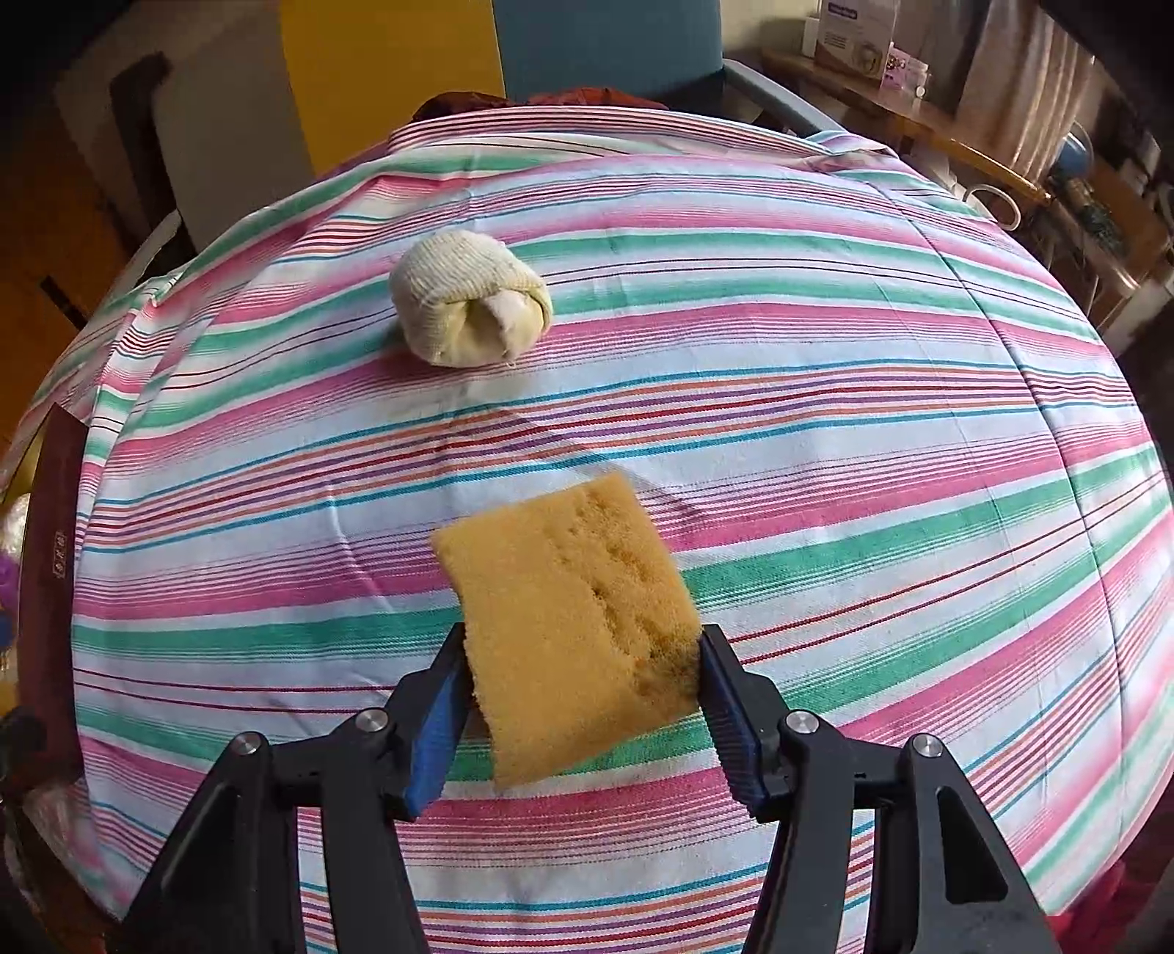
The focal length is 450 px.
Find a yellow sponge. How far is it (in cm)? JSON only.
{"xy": [577, 624], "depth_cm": 10.2}
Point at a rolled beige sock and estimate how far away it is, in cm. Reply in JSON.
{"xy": [467, 301], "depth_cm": 14.6}
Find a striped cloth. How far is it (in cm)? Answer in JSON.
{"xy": [844, 412], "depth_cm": 16.2}
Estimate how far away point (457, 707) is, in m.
0.10
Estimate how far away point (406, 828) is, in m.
0.11
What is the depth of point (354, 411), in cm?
17.3
